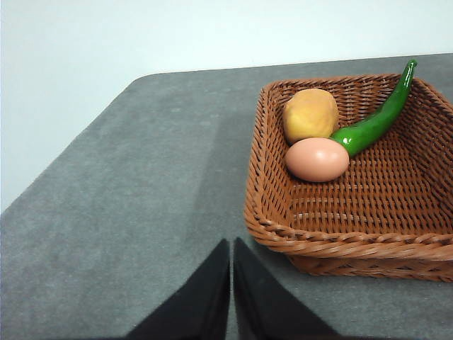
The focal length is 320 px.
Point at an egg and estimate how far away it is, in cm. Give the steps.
Pixel: (315, 159)
Edge pixels: (284, 159), (348, 159)
Apparent span = 348 - 284 = 64 px
Actual span ≈ 5.9 cm
Distance = focal length · actual span / apparent span = 320 · 5.9 / 64 = 29.5 cm
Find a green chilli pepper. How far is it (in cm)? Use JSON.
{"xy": [356, 137], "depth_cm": 33.5}
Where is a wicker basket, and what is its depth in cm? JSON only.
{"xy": [378, 221], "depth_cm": 27.3}
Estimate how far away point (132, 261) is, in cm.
27.3
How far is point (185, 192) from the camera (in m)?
0.347
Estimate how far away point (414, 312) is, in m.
0.215
